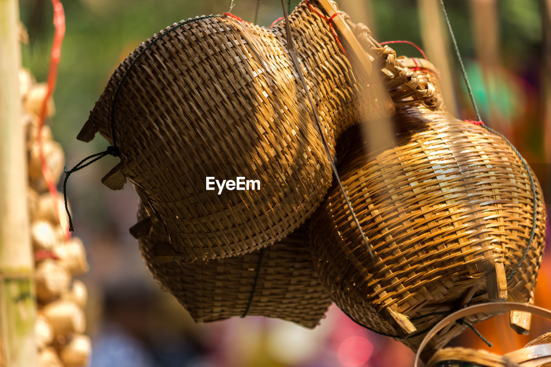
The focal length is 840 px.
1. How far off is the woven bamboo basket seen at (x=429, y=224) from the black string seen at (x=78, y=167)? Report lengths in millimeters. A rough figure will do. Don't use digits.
Two hundred thirty-four millimetres
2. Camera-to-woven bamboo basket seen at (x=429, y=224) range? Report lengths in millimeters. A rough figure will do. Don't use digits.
Five hundred thirty millimetres
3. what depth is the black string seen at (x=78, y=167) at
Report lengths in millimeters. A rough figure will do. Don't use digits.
Five hundred sixty-three millimetres
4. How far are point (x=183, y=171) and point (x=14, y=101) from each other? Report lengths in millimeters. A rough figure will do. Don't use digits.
One hundred seven millimetres
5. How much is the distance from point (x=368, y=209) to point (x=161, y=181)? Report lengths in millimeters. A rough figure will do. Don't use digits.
One hundred thirty-five millimetres
